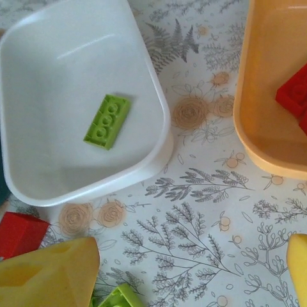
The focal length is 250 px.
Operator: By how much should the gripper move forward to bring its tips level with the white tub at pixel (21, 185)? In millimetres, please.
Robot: 125
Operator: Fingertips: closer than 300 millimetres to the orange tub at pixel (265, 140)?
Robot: Yes.
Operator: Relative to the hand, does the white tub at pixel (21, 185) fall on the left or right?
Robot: left
